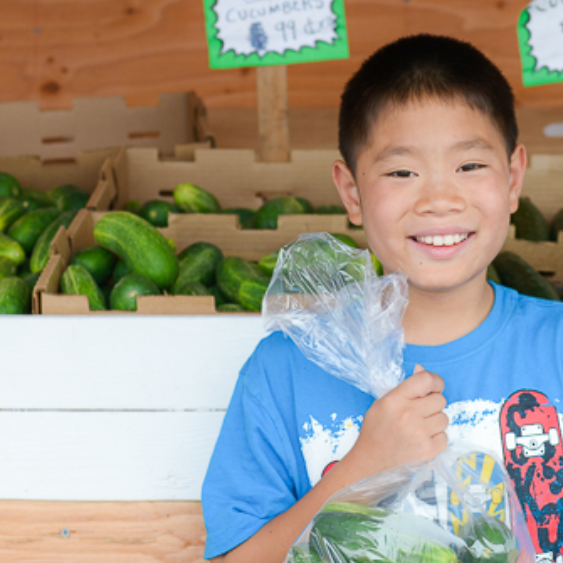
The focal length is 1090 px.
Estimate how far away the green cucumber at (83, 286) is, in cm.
204.7
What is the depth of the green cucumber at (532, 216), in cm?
260.0
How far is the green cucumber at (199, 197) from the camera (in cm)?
260.5
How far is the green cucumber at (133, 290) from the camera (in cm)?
207.2
